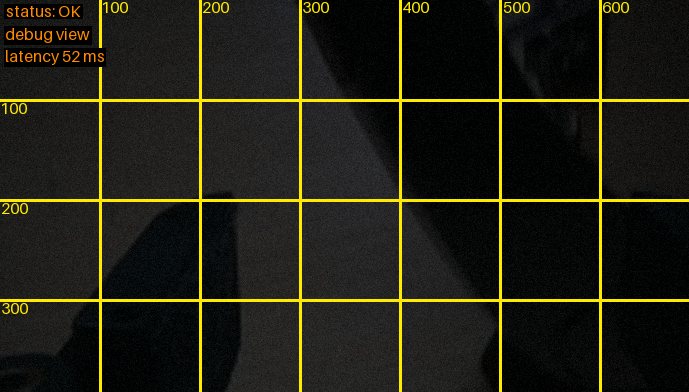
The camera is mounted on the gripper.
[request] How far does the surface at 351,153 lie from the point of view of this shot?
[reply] 32.1 cm.
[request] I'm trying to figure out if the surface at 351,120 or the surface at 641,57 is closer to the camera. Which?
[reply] The surface at 351,120.
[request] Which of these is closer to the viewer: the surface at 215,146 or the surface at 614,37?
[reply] The surface at 215,146.
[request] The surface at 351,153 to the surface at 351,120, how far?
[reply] 2.5 cm.
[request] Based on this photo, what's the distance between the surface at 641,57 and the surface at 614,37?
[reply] 2.4 cm.
